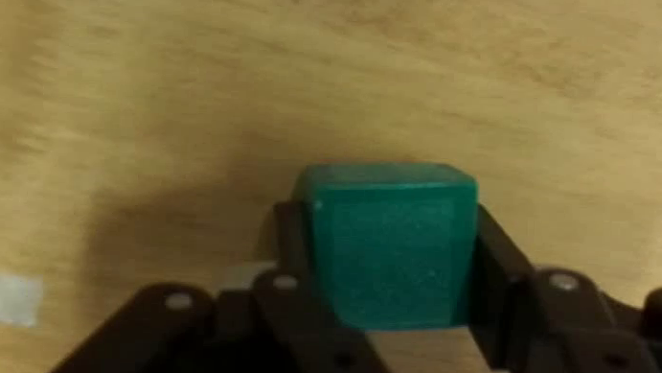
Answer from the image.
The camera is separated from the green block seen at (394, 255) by 149 mm.
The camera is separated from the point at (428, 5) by 167 mm.
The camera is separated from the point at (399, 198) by 147 mm.
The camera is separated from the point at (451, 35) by 169 mm.
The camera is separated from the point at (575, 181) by 183 mm.
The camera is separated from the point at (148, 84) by 158 mm.
